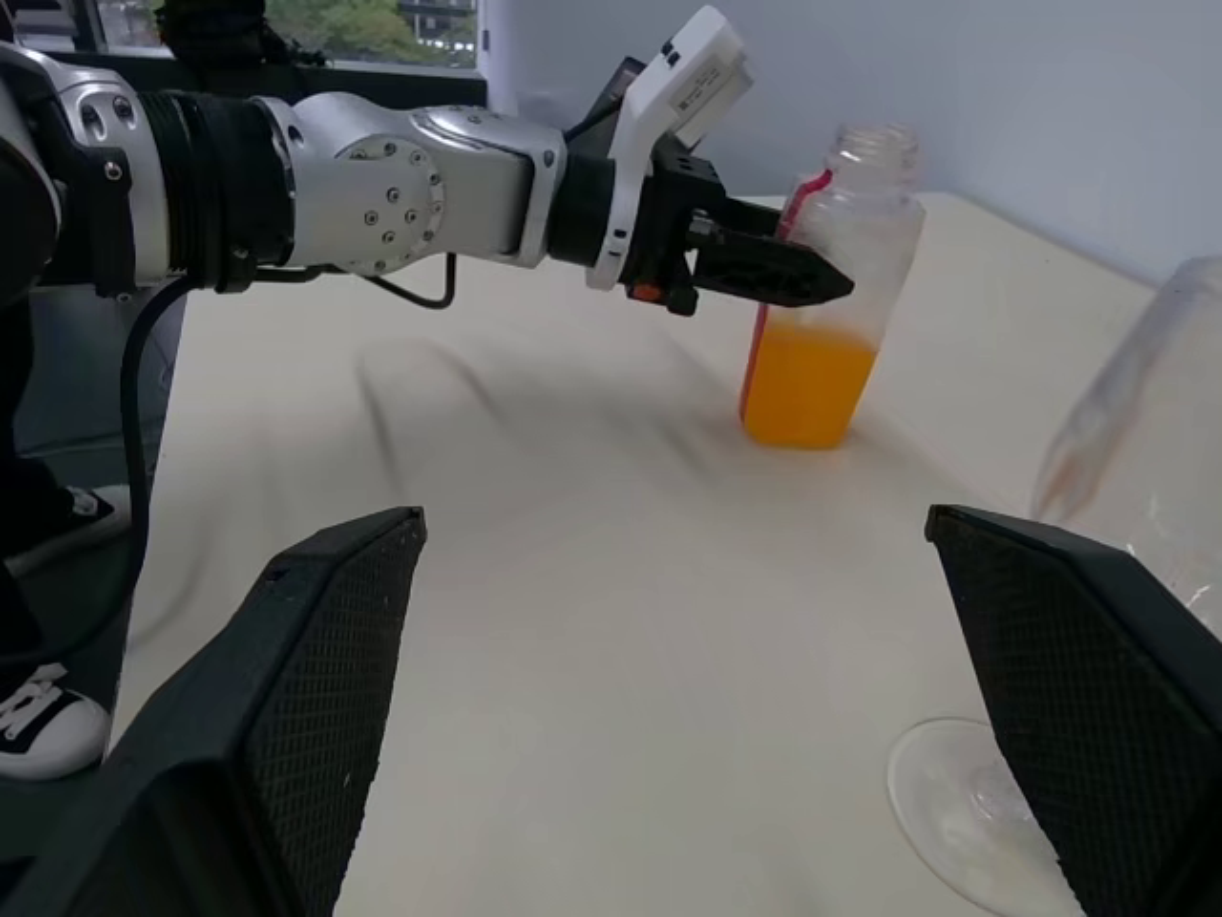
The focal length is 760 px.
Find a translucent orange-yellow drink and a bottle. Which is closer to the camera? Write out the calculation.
Translucent orange-yellow drink: at (808, 371), depth: about 37.3 cm
Bottle: at (854, 211), depth: about 32.6 cm
Depths: 32.6 < 37.3
Answer: bottle
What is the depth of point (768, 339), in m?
0.367
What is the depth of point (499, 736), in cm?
24.3
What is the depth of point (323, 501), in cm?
32.9
